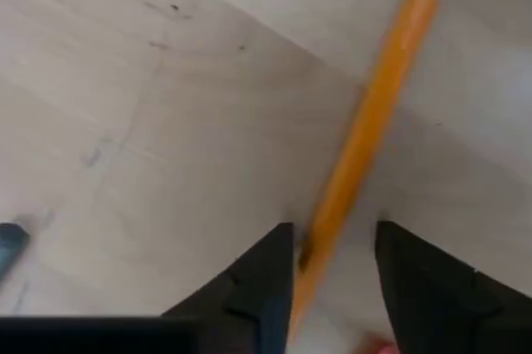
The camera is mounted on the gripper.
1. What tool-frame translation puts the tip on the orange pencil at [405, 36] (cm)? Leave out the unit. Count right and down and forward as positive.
1.6, -5.3, 0.4
